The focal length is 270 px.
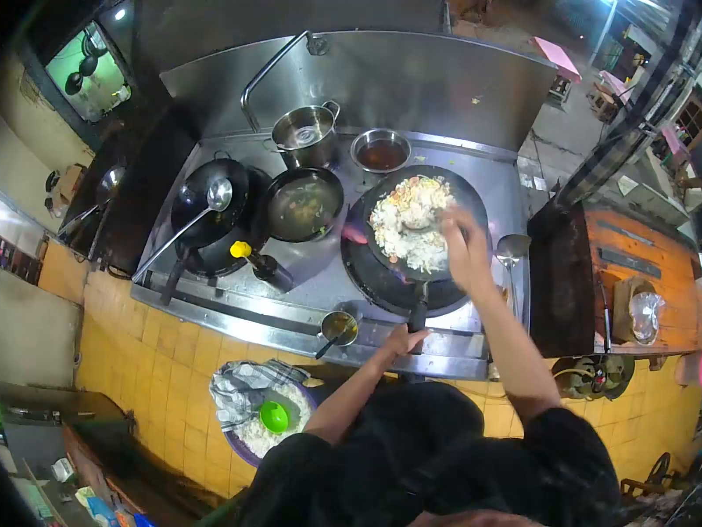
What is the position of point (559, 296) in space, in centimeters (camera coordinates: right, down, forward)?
(81.7, 13.2, 83.2)

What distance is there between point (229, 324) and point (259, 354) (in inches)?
29.66

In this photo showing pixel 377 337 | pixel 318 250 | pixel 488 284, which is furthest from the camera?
pixel 318 250

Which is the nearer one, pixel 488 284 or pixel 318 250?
pixel 488 284

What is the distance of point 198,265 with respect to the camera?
2.732 ft

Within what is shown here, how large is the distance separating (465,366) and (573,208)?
718 millimetres

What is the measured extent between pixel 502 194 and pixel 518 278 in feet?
1.038

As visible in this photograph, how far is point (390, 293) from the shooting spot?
2.406 feet

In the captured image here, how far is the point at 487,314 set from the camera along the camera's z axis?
1.109ft

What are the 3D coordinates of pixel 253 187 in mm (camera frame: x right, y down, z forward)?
(-345, -266, 881)

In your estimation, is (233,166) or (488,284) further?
(233,166)

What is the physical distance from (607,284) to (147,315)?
2.736m

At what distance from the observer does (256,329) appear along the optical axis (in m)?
0.762

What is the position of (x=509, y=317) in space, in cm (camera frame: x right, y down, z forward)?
(22.1, 7.6, 32.9)

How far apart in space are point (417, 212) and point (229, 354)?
1358mm

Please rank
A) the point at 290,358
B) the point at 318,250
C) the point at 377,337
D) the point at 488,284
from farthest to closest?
1. the point at 290,358
2. the point at 318,250
3. the point at 377,337
4. the point at 488,284

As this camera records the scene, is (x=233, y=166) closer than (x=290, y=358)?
Yes

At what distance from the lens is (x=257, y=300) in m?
0.843

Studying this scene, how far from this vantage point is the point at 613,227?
24.38 inches

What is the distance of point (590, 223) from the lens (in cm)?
66.4

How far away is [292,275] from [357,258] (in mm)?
218

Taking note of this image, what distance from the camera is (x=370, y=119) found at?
993mm

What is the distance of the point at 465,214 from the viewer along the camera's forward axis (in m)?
0.381
